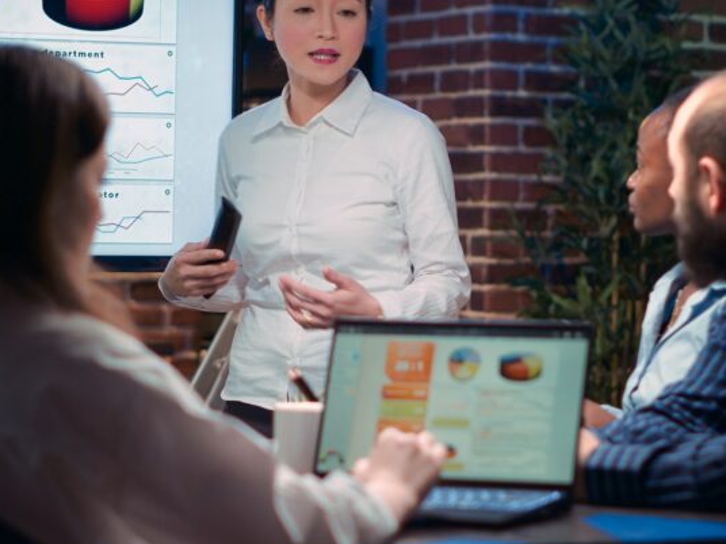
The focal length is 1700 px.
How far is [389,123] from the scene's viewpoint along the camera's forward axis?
9.74ft

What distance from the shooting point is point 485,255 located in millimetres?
5012

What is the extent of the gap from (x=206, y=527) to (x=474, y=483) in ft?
1.54

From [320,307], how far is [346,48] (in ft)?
1.77

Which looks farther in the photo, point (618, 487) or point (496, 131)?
point (496, 131)

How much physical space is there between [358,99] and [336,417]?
1245 mm

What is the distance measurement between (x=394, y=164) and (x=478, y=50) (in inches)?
84.6

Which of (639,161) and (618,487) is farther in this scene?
(639,161)

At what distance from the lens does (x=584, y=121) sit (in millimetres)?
4815

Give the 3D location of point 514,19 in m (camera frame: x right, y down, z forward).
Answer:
(0.45, -0.75, 5.01)

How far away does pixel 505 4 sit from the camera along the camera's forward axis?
500 cm

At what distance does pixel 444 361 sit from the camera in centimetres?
181

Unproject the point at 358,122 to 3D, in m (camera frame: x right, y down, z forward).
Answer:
(-0.01, -0.26, 2.98)

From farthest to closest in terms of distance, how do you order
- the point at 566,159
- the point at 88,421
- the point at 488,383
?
the point at 566,159
the point at 488,383
the point at 88,421

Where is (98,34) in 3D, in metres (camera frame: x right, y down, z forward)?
(-0.48, -0.43, 3.09)

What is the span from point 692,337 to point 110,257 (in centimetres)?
116

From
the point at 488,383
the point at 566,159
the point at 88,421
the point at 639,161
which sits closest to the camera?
the point at 88,421

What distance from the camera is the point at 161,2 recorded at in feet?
10.2

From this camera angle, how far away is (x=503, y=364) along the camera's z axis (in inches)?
71.0

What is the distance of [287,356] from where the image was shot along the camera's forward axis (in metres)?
2.92

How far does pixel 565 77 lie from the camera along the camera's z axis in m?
5.04

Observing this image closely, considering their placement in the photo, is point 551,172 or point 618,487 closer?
point 618,487

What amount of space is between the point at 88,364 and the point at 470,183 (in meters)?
3.75
